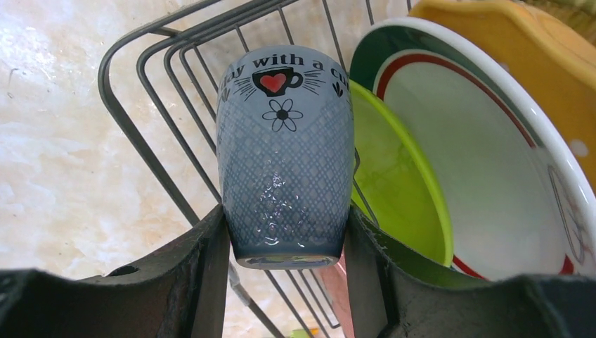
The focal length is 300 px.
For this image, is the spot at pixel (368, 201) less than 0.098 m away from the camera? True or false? False.
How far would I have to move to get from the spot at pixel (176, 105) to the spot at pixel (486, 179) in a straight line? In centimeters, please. 20.8 cm.
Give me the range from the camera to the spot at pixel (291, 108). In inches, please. 4.7 in.
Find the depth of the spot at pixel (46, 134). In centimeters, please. 21.5 cm.
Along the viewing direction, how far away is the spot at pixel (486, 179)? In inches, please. 5.8 in.
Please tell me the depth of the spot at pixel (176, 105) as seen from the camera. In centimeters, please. 22.9 cm.
